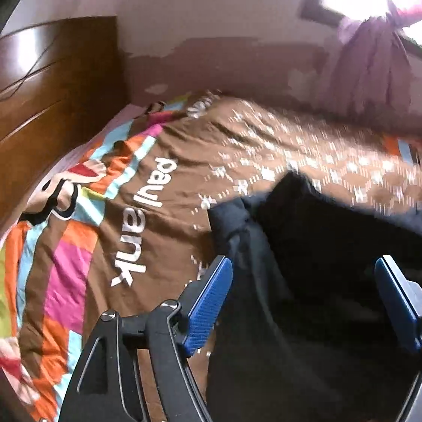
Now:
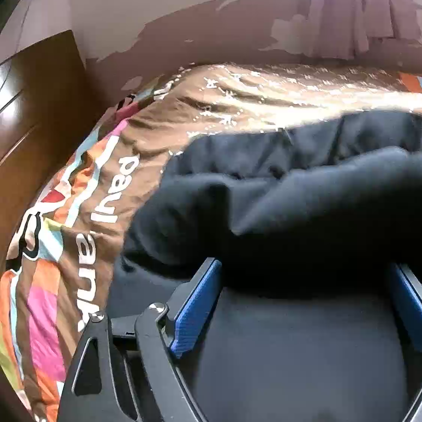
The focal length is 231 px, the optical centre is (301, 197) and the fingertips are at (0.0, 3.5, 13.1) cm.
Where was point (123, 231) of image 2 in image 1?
[173, 215]
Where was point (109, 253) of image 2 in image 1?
[163, 227]
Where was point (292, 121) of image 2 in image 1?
[300, 166]
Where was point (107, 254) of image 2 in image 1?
[160, 227]
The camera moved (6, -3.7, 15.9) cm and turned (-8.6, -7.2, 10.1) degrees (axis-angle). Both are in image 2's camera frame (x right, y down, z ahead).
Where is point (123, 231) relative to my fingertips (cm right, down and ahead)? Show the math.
Match in image 1: (173, 215)
Lens distortion: too large to triangulate
Depth by eye ≈ 24.1 cm
Right of the camera ≈ -24.1 cm
Down from the camera ≈ 4.7 cm
From the fingertips = (right, down, depth) - fingertips = (-24.1, 4.7, 24.1) - (0.0, 3.5, 13.1) = (-24.1, 1.2, 11.0) cm
Is that point where the fingertips would close? no
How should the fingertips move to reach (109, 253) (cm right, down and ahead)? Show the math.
Match in image 1: (163, 227)
Lens distortion: too large to triangulate
Depth by eye ≈ 20.9 cm
Right of the camera ≈ -24.4 cm
Down from the camera ≈ 7.1 cm
From the fingertips = (right, down, depth) - fingertips = (-24.4, 7.1, 20.9) - (0.0, 3.5, 13.1) = (-24.4, 3.6, 7.8) cm
Is that point where the fingertips would close? no
